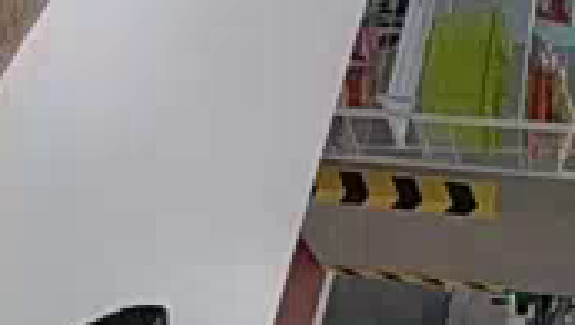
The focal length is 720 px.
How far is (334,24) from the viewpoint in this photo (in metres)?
0.750

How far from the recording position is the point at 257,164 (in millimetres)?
617

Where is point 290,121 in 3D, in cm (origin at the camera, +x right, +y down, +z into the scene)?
(0.6, -3.8, 67.0)

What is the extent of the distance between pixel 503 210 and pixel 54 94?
84.08 inches

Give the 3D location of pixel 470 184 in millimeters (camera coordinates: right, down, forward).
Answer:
(612, 74, 2363)

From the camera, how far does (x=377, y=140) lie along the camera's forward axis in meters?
2.400

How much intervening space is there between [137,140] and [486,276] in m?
2.618

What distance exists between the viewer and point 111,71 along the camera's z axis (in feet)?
1.449

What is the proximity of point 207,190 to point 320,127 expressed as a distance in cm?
21.4

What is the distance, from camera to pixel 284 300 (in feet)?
9.745

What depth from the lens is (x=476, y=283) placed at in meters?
3.031

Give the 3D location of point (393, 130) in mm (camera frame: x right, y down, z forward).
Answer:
(350, -103, 2339)

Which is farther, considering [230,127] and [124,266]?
[230,127]

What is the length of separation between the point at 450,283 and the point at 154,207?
274.0 cm

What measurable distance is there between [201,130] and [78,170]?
0.126 meters

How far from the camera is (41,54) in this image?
0.395m

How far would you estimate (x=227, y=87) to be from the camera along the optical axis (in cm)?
56.3

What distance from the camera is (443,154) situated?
80.21 inches

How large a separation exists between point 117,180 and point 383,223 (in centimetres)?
229.3
